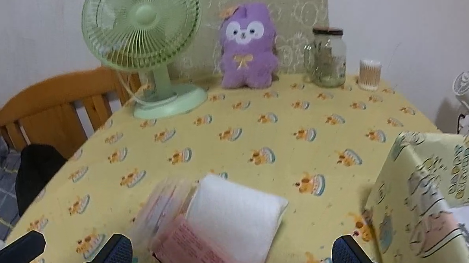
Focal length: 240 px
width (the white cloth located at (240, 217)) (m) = 0.068
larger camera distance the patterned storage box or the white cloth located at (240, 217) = white cloth
